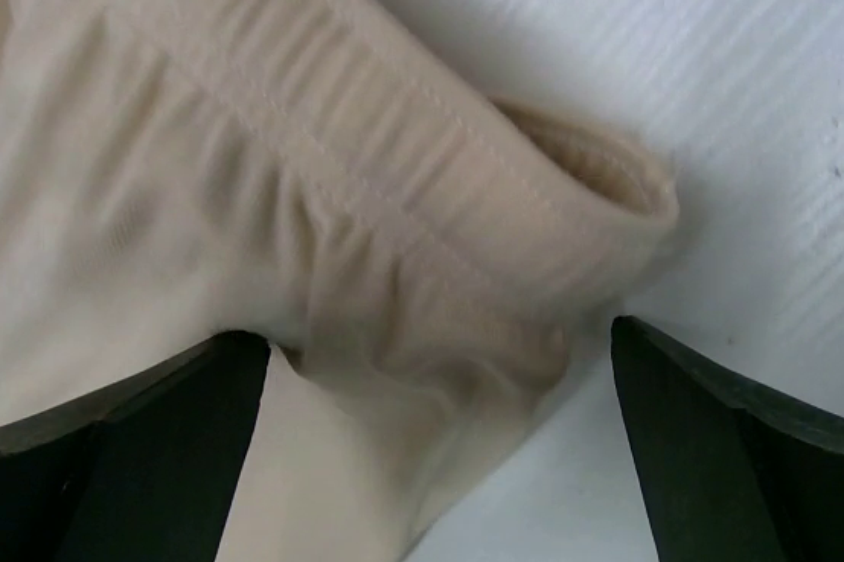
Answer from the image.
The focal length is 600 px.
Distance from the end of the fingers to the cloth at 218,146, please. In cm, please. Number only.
7.1
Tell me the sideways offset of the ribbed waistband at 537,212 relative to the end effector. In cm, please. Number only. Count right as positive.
2.2
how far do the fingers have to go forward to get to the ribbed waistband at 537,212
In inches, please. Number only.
0.3
